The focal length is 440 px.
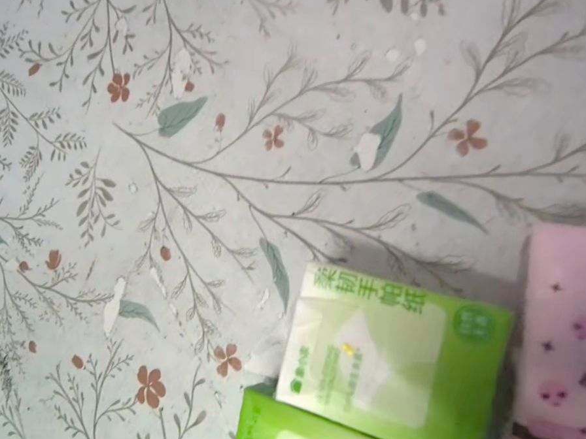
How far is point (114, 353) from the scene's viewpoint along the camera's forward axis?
22.7cm

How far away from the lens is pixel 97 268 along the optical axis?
241 millimetres

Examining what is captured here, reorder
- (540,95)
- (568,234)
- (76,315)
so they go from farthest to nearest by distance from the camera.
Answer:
(76,315) → (540,95) → (568,234)

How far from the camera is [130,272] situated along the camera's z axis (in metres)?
0.23

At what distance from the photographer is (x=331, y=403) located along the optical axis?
0.517 ft

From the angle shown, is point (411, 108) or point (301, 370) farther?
point (411, 108)

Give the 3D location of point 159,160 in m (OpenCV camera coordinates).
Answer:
(-0.075, -0.030, 0.241)

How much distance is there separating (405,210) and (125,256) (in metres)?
0.15

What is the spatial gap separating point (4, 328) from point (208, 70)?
19.3 centimetres

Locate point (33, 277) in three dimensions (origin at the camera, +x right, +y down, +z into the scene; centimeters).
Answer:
(-16.1, 3.3, 25.6)

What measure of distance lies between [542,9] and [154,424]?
0.24 metres

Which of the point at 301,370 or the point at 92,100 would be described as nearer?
the point at 301,370

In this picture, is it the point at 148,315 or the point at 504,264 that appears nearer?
the point at 504,264

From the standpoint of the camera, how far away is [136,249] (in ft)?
0.77

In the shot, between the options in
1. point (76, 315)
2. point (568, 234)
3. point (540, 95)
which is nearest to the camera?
point (568, 234)

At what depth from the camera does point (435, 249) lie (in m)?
0.19

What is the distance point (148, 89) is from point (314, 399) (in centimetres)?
18.7

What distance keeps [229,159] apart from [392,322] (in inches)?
4.54

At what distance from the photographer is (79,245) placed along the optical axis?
0.25m

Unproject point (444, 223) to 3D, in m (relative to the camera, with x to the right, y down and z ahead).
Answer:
(0.061, 0.002, 0.187)

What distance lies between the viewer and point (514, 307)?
17.3cm

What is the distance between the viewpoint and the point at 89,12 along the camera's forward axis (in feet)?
0.93
